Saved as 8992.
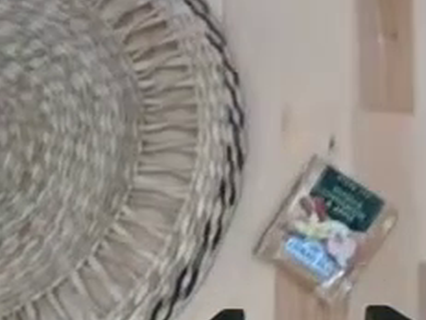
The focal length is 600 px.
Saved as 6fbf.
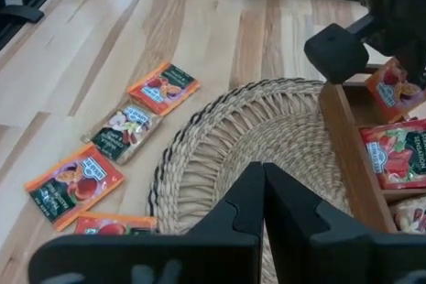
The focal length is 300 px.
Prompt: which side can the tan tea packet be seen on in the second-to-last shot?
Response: right

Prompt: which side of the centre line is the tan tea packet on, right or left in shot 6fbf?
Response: left

